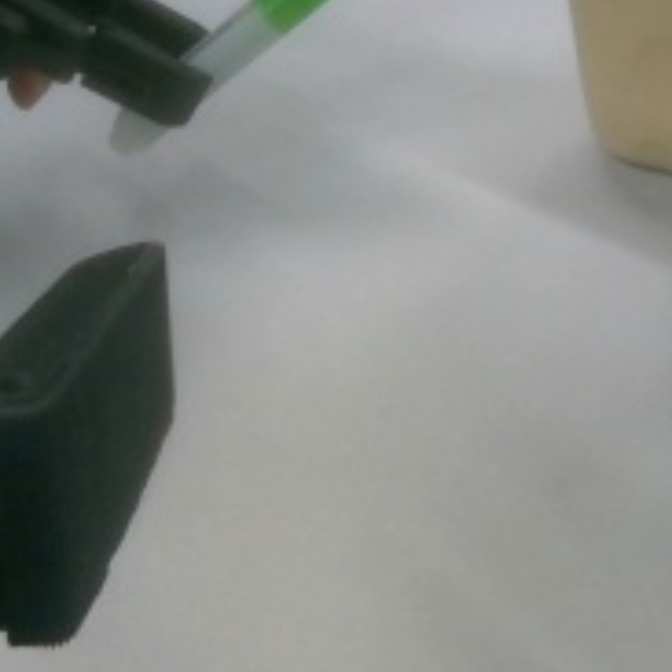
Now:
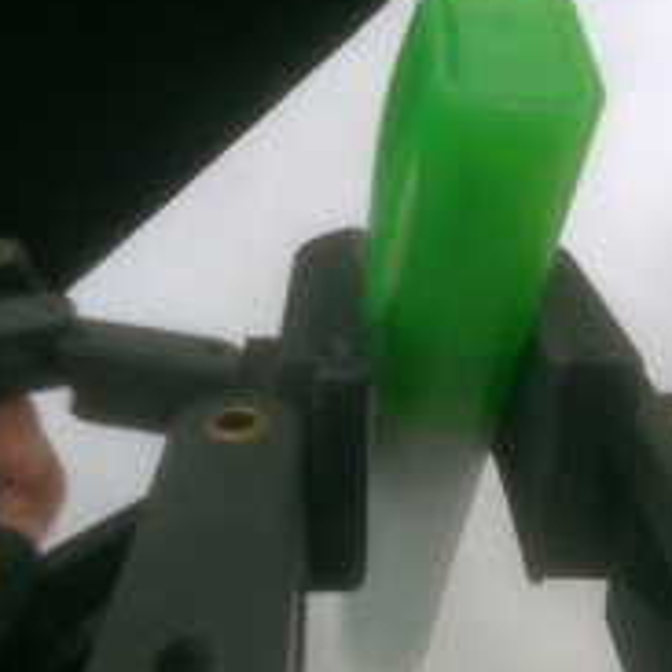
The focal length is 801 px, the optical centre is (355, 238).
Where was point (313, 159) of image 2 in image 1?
hidden
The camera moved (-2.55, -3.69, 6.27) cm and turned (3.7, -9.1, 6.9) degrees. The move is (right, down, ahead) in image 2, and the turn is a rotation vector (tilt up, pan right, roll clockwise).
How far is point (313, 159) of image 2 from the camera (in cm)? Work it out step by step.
In image 1: hidden, so can't triangulate
Estimated depth ≈ 42.0 cm
